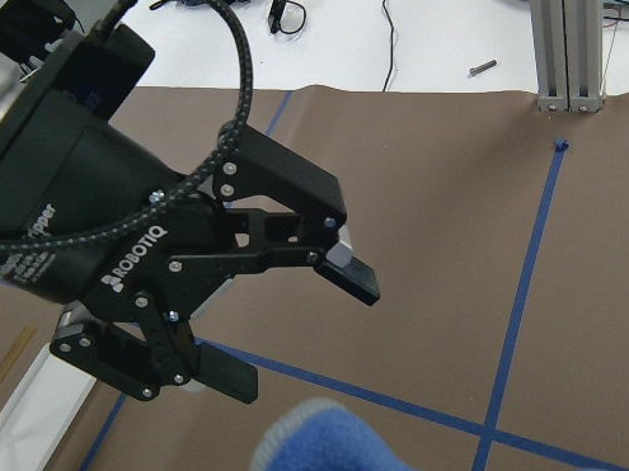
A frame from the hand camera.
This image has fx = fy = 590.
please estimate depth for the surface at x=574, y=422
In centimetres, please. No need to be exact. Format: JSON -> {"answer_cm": 49}
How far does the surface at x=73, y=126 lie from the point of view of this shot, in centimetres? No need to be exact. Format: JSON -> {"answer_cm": 25}
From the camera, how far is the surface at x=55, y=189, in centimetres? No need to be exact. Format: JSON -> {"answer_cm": 25}
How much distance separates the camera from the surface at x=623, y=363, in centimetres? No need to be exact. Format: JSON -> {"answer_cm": 50}
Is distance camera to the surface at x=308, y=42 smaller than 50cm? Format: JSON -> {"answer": false}
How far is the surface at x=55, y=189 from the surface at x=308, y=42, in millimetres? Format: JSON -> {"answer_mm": 943}
